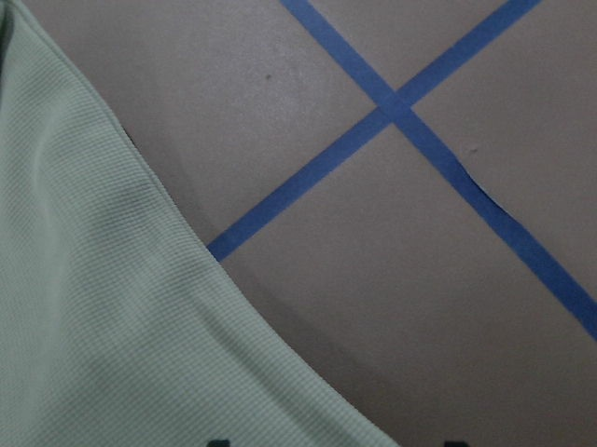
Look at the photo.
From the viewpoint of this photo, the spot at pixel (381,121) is 0.19 metres away.
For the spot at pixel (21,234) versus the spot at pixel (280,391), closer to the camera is the spot at pixel (280,391).
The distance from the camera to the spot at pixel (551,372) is 0.16 metres.
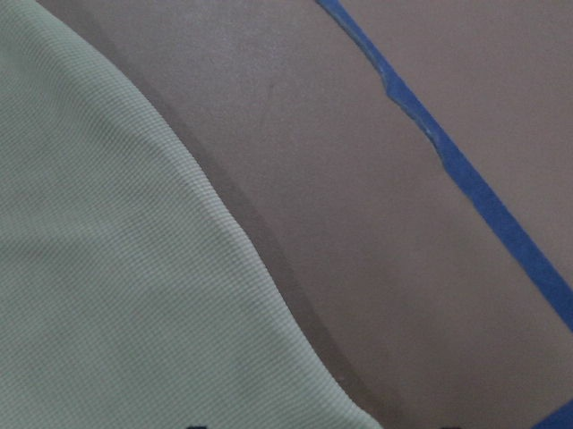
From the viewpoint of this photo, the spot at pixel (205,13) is 0.20 metres away.
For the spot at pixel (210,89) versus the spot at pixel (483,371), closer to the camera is the spot at pixel (483,371).
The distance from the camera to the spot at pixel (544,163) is 0.17 metres.
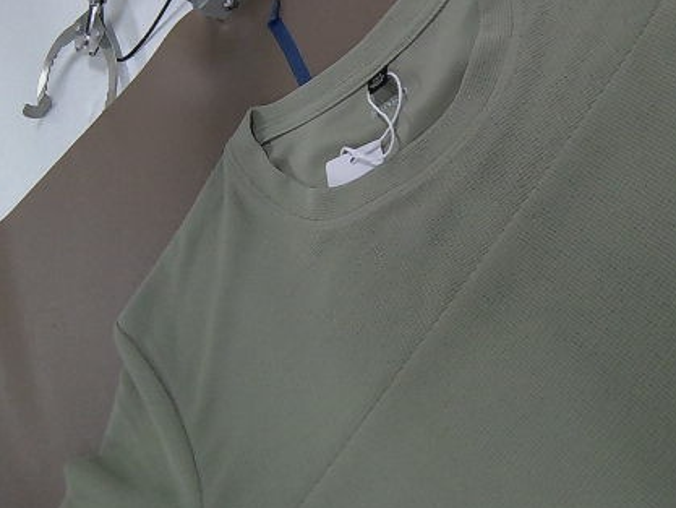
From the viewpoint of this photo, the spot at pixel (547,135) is 0.35 metres away.
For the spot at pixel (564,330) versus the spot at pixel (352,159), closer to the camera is the spot at pixel (564,330).
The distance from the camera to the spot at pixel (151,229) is 0.52 metres.
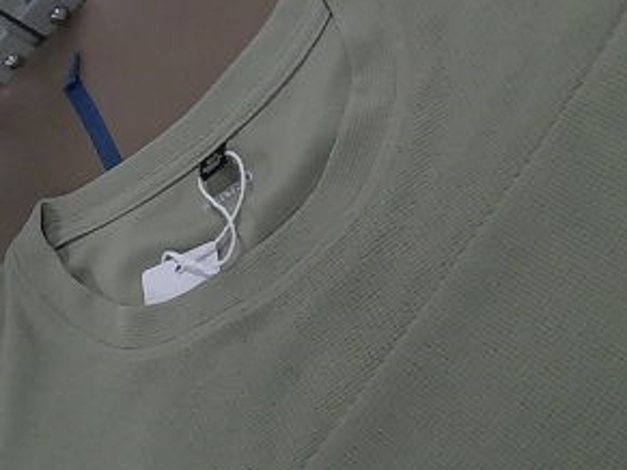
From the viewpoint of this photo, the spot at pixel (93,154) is 0.46 metres away.
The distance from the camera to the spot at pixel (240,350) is 0.40 metres.
